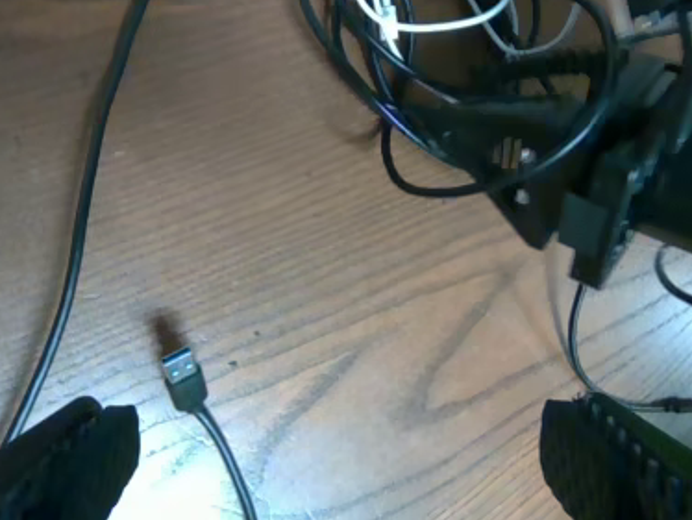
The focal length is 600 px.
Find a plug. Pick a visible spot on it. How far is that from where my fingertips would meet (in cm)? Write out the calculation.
Where the fingertips would meet: pixel (337, 433), depth ≈ 9.5 cm
Plug: pixel (180, 367), depth ≈ 25.8 cm
Forward = object depth - fingertip depth = 25.8 - 9.5 = 16.3 cm
Right of the fingertips ≈ -6.9 cm
Down from the fingertips ≈ 2.9 cm
Total distance = sqrt(forward^2 + right^2 + down^2) = sqrt(16.3^2 + (-6.9)^2 + 2.9^2) = 17.9 cm
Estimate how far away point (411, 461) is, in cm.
31.3
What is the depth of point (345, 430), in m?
0.30
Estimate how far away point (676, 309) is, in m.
0.41
